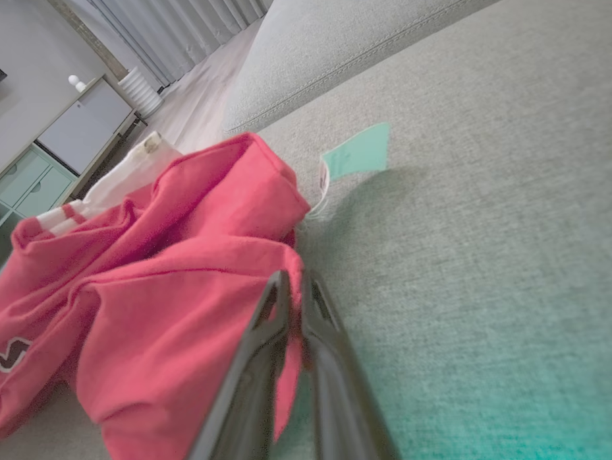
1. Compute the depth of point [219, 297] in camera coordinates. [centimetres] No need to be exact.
10 cm.
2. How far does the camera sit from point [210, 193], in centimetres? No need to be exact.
14 cm.
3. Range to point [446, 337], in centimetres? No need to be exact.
10 cm.
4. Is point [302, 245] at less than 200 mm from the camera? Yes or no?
Yes.
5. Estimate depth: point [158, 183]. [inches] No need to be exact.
5 in.
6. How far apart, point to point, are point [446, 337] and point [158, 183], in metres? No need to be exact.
0.12 m.
